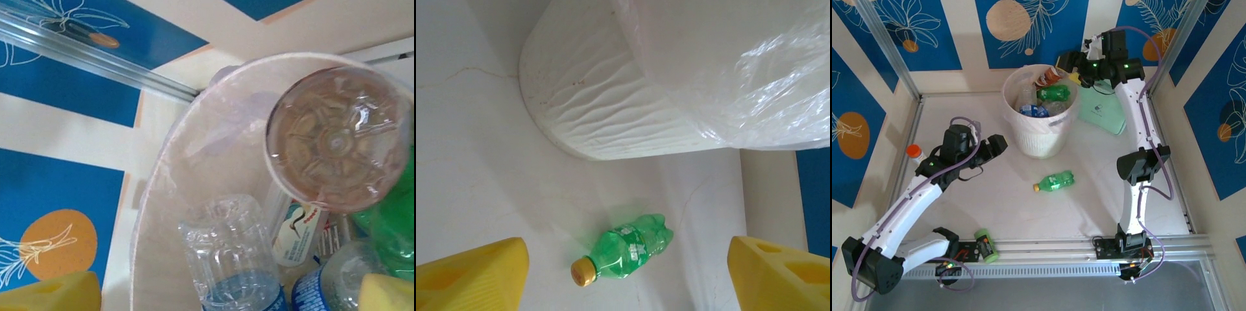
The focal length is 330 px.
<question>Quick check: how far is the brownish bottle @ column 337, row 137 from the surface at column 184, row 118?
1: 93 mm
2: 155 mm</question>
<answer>2</answer>
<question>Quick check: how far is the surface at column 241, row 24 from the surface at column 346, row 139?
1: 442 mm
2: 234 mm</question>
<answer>1</answer>
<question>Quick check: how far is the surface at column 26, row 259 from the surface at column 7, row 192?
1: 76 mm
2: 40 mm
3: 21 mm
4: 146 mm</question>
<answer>4</answer>
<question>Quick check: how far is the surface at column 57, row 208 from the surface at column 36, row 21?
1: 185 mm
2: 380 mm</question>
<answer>2</answer>
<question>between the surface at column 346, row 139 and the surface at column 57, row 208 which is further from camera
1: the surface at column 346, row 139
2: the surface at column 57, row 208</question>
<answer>2</answer>
